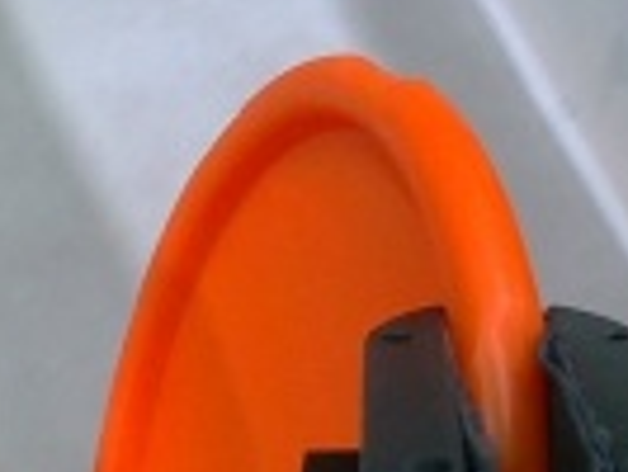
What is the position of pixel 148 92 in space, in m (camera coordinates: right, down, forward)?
(-0.059, -0.052, 0.386)

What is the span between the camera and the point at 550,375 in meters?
0.10

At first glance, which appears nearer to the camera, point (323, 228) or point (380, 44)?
point (323, 228)

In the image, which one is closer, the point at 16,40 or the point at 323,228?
the point at 323,228

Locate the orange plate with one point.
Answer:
(266, 464)

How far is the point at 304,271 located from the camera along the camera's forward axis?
0.20 meters

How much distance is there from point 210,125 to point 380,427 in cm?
30.8

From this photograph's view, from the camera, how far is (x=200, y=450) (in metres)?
0.23

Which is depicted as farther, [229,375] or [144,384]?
[144,384]

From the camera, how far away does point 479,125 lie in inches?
16.07

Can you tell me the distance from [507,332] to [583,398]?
0.02m

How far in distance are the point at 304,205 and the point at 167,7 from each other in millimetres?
224

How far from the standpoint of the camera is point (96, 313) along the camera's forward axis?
346 mm

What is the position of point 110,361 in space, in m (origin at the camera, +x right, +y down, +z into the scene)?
(-0.065, 0.041, 0.340)

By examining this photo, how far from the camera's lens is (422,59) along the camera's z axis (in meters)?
0.41

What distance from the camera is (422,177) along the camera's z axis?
5.28 inches

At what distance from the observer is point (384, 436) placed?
84mm
